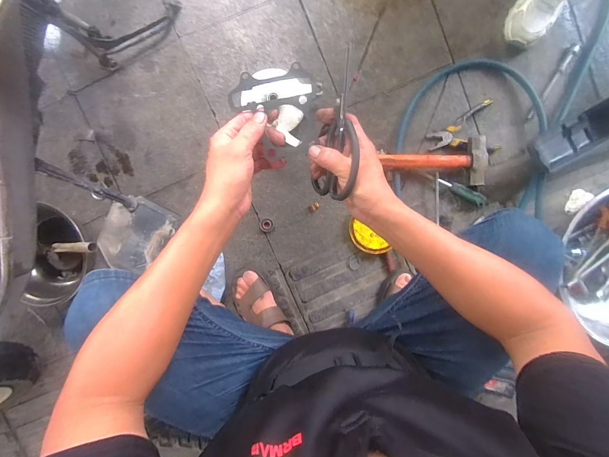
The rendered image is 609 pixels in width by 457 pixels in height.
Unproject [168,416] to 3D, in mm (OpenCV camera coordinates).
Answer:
(-177, 247, 389)

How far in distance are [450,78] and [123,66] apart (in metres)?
0.787

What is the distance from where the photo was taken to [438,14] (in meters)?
0.725

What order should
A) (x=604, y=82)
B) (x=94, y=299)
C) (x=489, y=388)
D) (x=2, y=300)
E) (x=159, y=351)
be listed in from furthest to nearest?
(x=604, y=82)
(x=2, y=300)
(x=489, y=388)
(x=94, y=299)
(x=159, y=351)

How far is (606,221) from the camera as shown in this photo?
72.8 centimetres

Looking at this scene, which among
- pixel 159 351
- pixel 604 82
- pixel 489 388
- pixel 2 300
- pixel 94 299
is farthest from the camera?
pixel 604 82

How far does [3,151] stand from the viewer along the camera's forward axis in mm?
429

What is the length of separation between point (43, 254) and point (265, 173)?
1.918 ft

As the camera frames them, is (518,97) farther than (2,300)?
Yes

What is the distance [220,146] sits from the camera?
0.332 metres

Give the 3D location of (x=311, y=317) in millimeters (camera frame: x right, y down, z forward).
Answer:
(16, 222, 741)

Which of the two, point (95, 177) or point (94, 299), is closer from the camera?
point (94, 299)

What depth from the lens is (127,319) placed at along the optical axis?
29.3cm

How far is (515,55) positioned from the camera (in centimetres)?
71.7

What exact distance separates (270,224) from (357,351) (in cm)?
40.1

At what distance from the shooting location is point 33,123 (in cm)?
48.7

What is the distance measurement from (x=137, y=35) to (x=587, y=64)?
1063 millimetres

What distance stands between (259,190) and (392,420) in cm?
56.6

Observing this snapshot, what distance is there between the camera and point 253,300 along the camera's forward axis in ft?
2.263

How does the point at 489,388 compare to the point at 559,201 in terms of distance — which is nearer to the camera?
the point at 489,388

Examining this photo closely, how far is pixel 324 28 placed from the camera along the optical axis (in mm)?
699

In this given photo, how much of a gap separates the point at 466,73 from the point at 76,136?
963mm

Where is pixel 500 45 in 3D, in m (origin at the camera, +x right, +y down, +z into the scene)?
(0.466, -0.435, 0.705)
